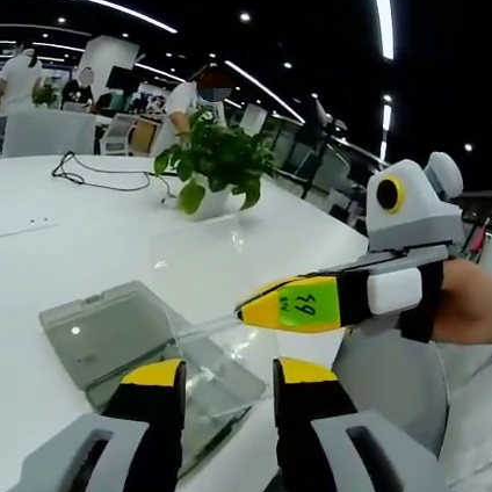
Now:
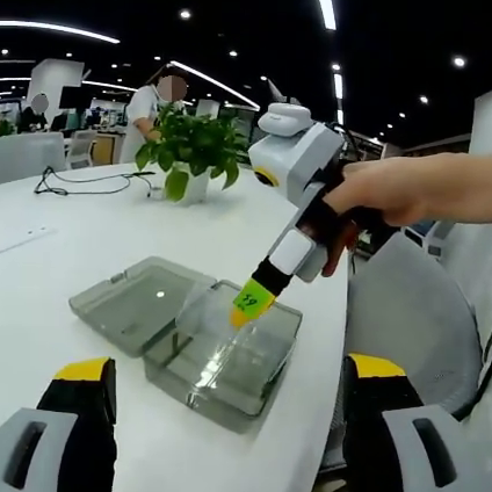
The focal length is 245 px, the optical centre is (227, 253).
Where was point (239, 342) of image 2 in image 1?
[194, 397]
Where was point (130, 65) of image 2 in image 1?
[185, 57]
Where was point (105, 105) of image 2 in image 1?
[154, 91]
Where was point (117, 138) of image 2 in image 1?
[158, 127]
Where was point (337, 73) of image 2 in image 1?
[387, 104]
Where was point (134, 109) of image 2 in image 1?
[171, 103]
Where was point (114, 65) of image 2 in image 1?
[169, 54]
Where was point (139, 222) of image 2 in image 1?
[143, 231]
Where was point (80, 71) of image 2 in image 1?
[134, 53]
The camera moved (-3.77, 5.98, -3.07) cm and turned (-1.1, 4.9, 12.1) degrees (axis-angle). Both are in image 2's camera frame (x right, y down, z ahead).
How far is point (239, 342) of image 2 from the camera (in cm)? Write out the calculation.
In image 1: (194, 397)
Lens distortion: too large to triangulate
Depth by eye ~ 28.2 cm
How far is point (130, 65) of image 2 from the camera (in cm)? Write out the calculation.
In image 1: (185, 57)
Lens distortion: too large to triangulate
Depth by eye ~ 380.5 cm
